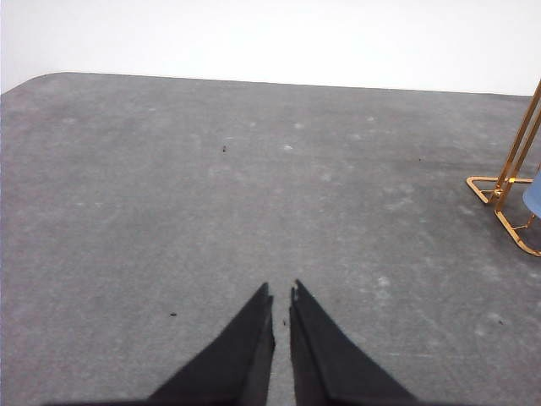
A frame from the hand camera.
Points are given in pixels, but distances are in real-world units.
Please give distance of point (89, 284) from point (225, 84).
I'd say 49.2 centimetres.
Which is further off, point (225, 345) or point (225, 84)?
Point (225, 84) sits farther back.
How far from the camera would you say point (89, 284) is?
Maybe 27.0 centimetres.
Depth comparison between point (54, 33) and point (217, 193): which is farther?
My answer is point (54, 33).
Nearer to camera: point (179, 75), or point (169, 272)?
That would be point (169, 272).
